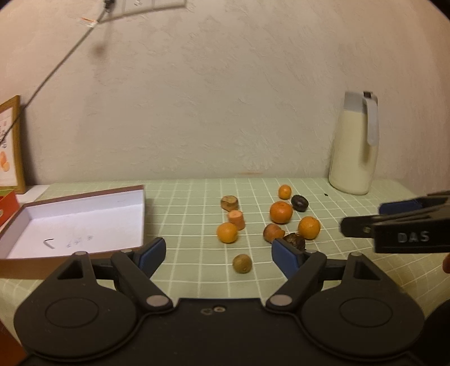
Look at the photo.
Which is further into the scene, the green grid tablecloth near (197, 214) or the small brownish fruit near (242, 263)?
green grid tablecloth
